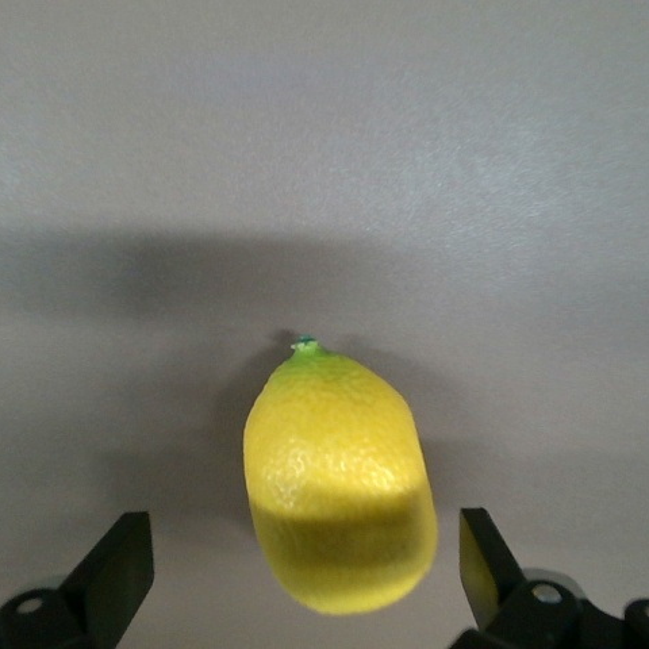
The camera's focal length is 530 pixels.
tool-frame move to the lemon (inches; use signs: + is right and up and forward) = [+0.4, +0.8, -0.8]
